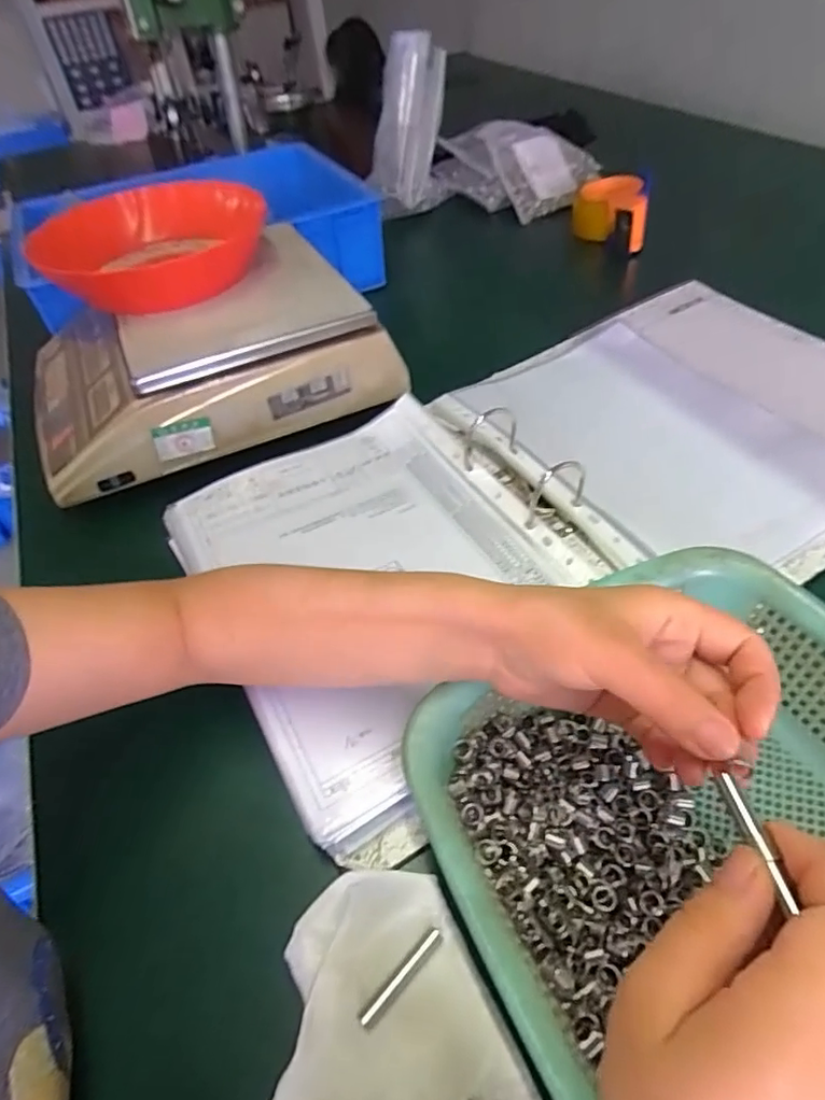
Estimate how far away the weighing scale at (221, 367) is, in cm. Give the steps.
Endpoints: (38, 446), (389, 333)
Real size ≈ 37.3 cm
Size in the image = √((389 − 38)² + (446 − 333)²) = 369 px
Focal length ≈ 610 px
Depth = focal length × real size / size in the image = 610 × 37.3 / 369 = 61.7 cm
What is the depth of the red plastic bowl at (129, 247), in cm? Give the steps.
Endpoints: (25, 261), (266, 216)
Real size ≈ 22.8 cm
Size in the image = √((266 − 25)² + (261 − 216)²) = 245 px
Depth = focal length × real size / size in the image = 610 × 22.8 / 245 = 56.8 cm
